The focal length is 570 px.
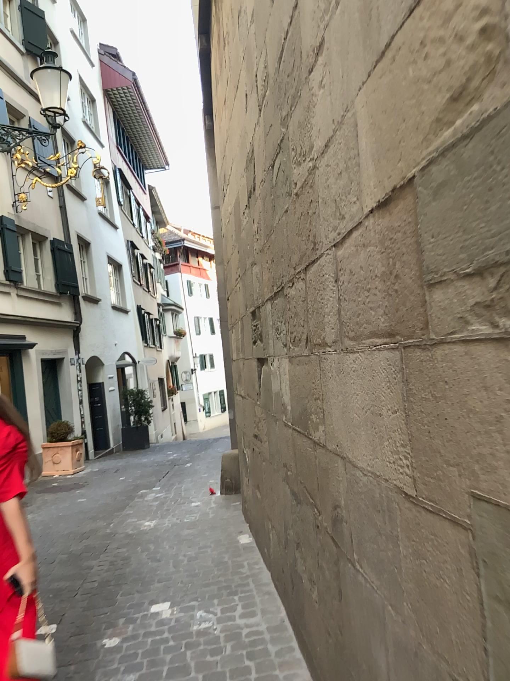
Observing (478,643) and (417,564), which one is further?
(417,564)

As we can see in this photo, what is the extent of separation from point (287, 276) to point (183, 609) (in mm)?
2015

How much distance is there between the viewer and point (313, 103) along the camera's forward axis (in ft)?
5.51

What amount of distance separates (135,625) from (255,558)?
1.01 metres

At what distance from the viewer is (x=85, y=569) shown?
4086 mm

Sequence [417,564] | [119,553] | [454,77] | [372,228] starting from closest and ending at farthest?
[454,77] < [417,564] < [372,228] < [119,553]

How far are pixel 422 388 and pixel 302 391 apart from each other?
1.08 m

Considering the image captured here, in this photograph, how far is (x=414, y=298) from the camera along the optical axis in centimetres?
105

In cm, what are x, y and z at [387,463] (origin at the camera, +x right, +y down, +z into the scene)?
(29, 28, 124)

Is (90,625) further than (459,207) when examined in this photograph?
Yes

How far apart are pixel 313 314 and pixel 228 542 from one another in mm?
2938

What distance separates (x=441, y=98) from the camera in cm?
90

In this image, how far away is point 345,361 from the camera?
1519 mm

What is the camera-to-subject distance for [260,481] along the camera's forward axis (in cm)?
365

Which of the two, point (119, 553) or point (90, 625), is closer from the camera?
point (90, 625)

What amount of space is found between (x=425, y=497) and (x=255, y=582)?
264 centimetres

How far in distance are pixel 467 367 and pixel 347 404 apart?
660mm

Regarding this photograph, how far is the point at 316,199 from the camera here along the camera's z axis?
1.74 metres

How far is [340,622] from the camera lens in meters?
1.77

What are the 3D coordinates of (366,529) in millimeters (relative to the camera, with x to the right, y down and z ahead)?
(287, 499, 1443)

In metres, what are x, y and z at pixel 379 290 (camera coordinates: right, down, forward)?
(0.27, -0.09, 1.23)

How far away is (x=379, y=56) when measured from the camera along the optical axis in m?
1.14

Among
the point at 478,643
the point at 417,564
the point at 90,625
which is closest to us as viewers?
the point at 478,643
